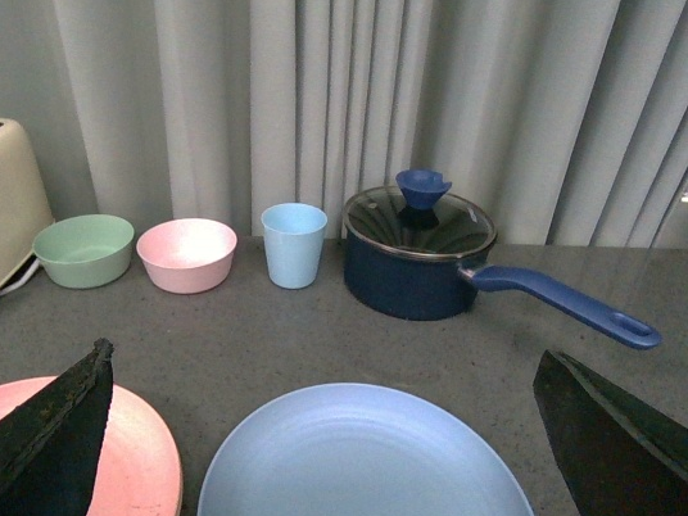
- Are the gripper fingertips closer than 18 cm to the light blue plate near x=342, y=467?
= no
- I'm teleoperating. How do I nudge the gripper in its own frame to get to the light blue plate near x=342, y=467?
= 4.1 cm right, 27.1 cm down, 18.0 cm forward
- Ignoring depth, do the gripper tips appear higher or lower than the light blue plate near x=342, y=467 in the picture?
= higher
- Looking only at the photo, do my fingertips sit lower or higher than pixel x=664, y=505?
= higher
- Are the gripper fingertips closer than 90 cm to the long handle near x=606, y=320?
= yes
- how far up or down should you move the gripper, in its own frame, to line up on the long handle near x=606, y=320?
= 18.7 cm down
